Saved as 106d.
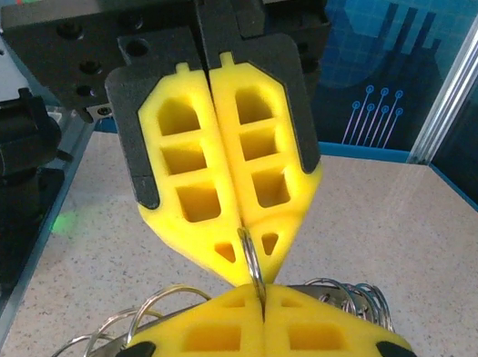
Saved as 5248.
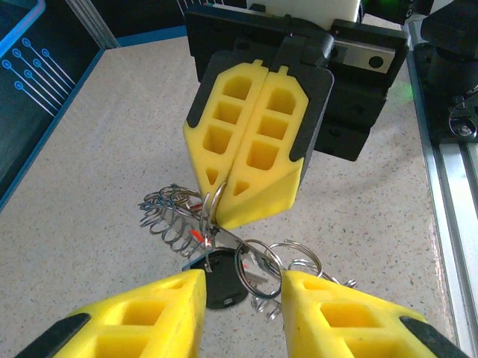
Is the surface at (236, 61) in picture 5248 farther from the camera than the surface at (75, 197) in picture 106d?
no
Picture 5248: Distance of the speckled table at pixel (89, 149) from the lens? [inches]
22.3 inches
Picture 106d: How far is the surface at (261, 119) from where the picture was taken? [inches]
4.2 inches
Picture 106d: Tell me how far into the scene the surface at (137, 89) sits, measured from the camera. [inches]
3.7 inches
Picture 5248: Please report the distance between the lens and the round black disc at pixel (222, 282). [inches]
4.6 inches
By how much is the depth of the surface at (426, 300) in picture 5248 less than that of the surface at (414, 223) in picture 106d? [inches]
11.4 inches
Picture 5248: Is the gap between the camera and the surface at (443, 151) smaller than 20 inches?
yes
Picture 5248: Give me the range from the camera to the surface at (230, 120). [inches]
4.8 inches
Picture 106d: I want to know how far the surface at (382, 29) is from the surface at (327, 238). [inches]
17.4 inches
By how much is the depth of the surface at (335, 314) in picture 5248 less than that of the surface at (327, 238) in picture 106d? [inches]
17.0 inches
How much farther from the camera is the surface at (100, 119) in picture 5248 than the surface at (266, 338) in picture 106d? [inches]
21.5 inches
